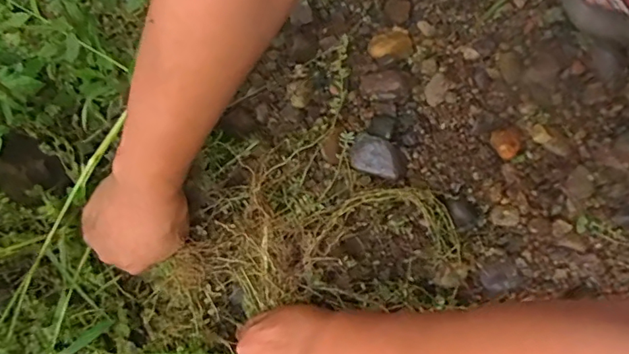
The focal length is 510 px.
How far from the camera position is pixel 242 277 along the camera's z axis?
45.3 cm

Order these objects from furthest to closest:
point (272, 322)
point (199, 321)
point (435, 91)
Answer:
point (435, 91) > point (199, 321) > point (272, 322)

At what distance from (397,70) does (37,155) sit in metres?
0.338

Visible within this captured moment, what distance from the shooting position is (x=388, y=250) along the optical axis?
480 mm

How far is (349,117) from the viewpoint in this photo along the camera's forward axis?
504mm

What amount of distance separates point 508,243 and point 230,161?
26.9 cm

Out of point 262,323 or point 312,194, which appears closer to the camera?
point 262,323

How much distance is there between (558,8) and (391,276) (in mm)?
309

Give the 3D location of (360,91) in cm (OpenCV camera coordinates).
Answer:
(4.6, -8.5, 51.1)

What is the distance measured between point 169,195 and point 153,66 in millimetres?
109

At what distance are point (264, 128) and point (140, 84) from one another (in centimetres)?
18.5

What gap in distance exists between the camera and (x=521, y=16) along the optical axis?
0.514m

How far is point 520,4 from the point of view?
0.514m

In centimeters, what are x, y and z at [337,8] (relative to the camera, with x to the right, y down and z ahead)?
(2.4, -17.4, 53.2)

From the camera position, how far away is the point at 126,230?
411mm

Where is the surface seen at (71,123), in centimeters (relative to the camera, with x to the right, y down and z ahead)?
(-22.2, -4.9, 46.8)

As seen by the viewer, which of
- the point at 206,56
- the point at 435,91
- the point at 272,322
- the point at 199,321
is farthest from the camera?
the point at 435,91

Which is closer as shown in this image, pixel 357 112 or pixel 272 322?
pixel 272 322

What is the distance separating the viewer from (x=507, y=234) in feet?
1.565

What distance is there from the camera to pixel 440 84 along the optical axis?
0.501 metres

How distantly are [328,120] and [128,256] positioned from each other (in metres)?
0.219

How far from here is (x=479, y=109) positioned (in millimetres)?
499

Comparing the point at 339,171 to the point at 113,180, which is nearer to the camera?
the point at 113,180
